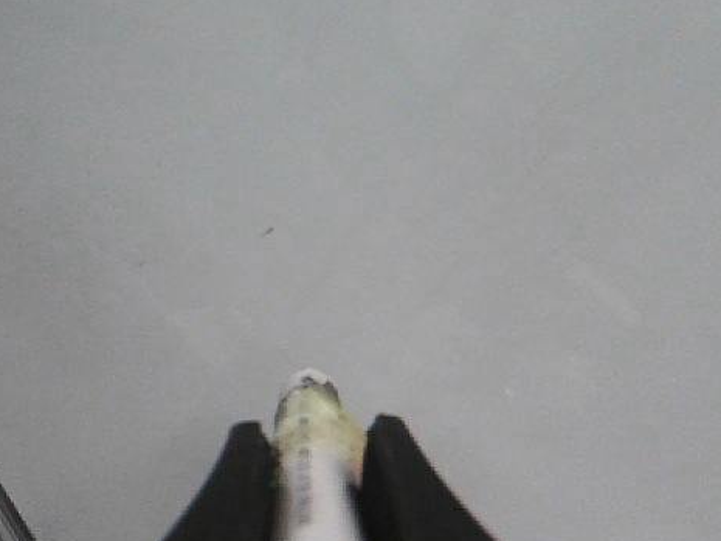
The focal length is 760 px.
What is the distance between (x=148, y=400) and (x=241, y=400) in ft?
0.13

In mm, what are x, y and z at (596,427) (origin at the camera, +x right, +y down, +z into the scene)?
(58, 39, 192)

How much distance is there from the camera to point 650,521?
0.19m

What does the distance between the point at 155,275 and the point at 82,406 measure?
0.197 feet

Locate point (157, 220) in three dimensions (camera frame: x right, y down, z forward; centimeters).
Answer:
(-7.1, -1.7, 26.3)

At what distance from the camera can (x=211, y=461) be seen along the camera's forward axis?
249 millimetres

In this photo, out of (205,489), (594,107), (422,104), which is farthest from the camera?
(422,104)

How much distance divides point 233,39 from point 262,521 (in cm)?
19.7

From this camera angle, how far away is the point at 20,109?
29.9 cm

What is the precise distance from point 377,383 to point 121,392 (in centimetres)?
10.3

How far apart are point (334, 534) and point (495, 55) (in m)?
0.15

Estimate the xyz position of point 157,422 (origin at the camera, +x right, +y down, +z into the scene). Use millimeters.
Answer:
(-70, 53, 260)

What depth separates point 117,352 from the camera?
0.27m

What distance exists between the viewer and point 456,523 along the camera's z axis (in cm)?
8.3

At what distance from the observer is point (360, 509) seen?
0.10m

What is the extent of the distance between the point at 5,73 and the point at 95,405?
0.465ft

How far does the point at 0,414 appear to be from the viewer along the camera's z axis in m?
0.30

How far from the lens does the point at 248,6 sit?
0.25 meters

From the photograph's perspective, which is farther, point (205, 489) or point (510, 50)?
point (510, 50)

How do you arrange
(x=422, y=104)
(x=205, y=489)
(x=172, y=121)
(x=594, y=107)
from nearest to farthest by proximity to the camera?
(x=205, y=489), (x=594, y=107), (x=422, y=104), (x=172, y=121)

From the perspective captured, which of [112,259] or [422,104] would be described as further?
[112,259]

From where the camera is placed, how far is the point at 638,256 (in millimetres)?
188

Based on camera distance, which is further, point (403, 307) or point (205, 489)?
point (403, 307)
